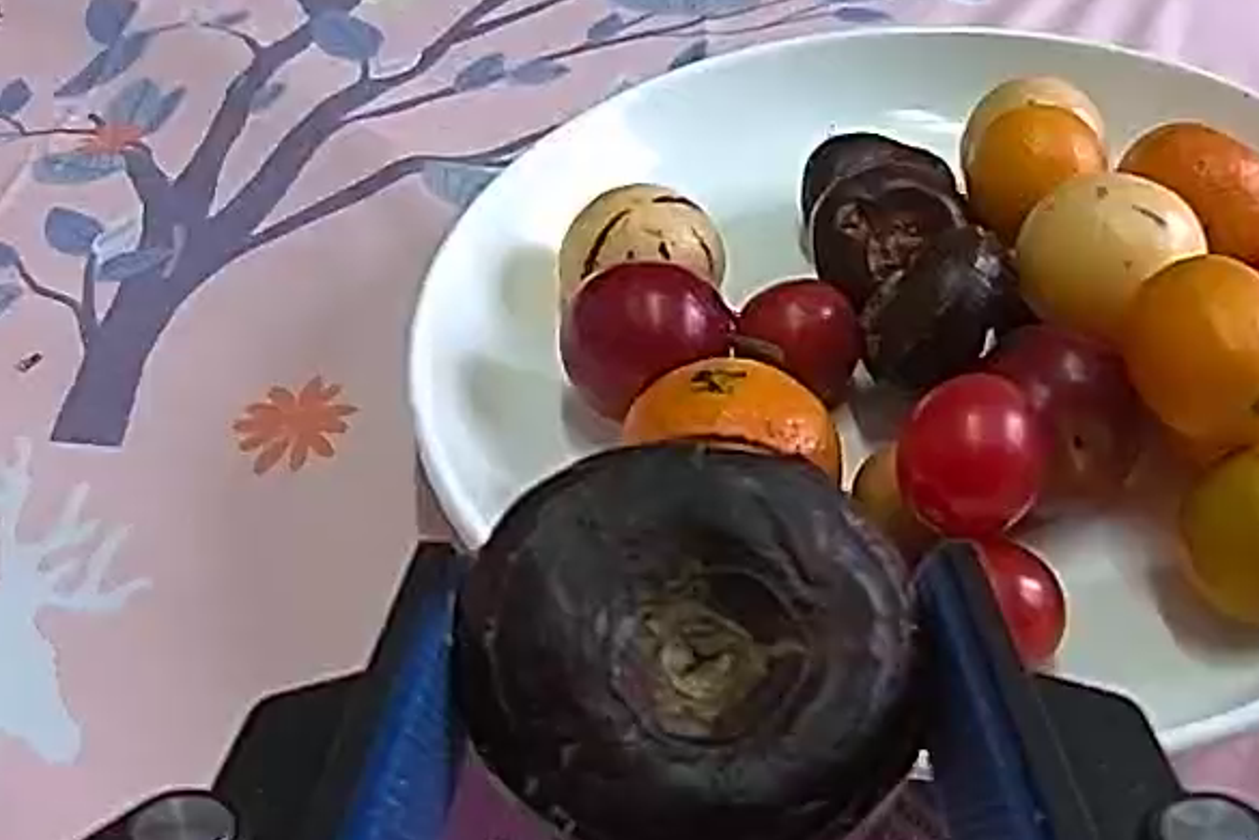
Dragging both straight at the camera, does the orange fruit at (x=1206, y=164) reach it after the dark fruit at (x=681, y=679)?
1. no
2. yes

2

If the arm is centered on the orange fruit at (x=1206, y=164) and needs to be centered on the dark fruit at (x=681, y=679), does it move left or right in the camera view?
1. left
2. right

1

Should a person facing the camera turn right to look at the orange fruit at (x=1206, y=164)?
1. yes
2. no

2

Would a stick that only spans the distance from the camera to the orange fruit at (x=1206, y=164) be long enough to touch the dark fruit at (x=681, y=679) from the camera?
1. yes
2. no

1

